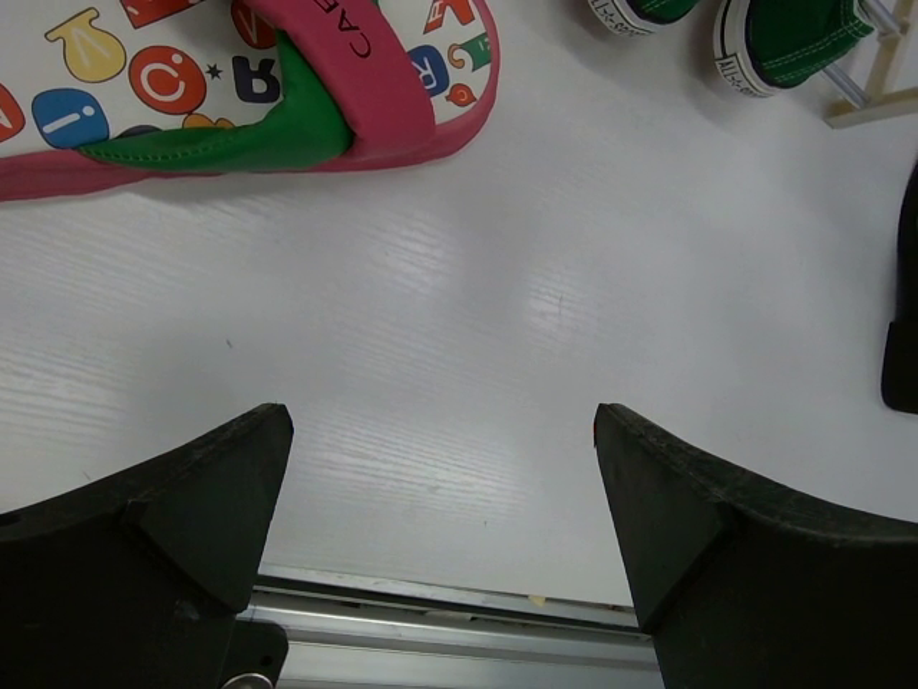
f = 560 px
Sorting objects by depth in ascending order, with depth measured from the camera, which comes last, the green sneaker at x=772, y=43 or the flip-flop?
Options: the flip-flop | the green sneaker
the green sneaker

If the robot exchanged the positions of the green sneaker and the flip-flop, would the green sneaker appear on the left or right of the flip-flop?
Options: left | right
left

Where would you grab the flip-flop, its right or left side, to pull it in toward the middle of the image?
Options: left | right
right

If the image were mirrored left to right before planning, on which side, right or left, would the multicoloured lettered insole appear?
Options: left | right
right

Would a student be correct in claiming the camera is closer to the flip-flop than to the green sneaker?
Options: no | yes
yes

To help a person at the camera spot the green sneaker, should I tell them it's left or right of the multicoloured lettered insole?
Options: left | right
right

